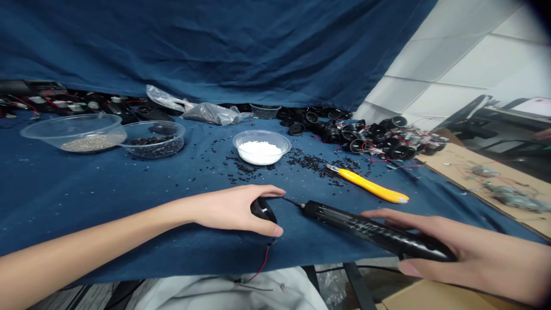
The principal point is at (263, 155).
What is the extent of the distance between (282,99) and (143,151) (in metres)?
0.550

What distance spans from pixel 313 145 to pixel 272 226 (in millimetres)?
367

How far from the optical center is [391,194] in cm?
29.2

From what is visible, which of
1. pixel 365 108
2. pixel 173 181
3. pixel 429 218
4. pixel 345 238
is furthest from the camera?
pixel 365 108

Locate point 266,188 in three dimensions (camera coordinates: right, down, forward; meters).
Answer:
(0.005, 0.067, 0.209)

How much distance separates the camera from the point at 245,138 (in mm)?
404

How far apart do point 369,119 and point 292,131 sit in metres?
0.434

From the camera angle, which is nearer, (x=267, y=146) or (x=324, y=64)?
(x=267, y=146)

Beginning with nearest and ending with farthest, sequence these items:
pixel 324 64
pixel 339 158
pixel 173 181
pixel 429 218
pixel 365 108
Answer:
1. pixel 429 218
2. pixel 173 181
3. pixel 339 158
4. pixel 324 64
5. pixel 365 108

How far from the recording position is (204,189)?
0.868 feet

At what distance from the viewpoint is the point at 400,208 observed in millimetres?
283

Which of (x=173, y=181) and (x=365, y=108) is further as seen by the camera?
(x=365, y=108)

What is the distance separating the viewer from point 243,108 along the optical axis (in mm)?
598

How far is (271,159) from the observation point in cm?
32.4

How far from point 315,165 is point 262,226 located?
0.262 meters

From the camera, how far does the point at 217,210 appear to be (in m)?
0.155

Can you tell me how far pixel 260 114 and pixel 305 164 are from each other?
39.1cm

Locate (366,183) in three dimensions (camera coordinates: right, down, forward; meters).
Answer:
(0.231, 0.083, 0.308)

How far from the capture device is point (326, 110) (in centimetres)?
68.3

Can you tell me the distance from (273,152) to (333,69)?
510mm

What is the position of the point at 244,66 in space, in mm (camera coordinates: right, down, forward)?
(-63, -413, 479)

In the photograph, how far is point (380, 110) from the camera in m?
0.583

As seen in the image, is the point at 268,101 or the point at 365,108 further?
the point at 365,108
